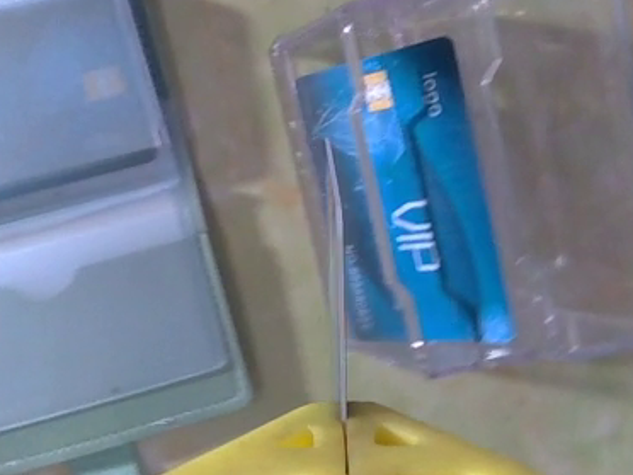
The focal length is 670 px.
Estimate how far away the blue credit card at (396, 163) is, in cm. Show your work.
Physical size: about 8.3 cm
Opposite edges: (372, 56), (435, 338)
Apparent size = sqrt((435 - 372)^2 + (338 - 56)^2) = 289 px
Distance from the camera = focal length * physical size / apparent size = 670 * 8.3 / 289 = 19.2 cm
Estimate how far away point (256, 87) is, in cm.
21.5
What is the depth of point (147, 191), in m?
0.20
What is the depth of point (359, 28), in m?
0.21
